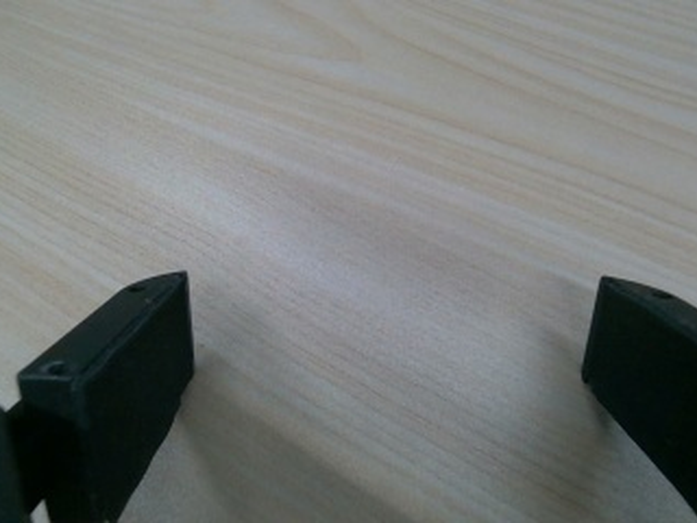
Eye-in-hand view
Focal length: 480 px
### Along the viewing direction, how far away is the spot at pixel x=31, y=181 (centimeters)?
12.7 centimeters.

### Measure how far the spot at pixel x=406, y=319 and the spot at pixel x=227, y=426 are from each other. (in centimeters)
4.6 centimeters.

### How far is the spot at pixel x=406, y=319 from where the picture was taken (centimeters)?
11.0 centimeters.

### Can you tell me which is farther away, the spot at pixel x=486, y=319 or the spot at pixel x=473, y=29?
The spot at pixel x=473, y=29.

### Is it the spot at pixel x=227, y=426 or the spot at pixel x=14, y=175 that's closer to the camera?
The spot at pixel x=227, y=426.

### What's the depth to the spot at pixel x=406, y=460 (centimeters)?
9.6 centimeters.

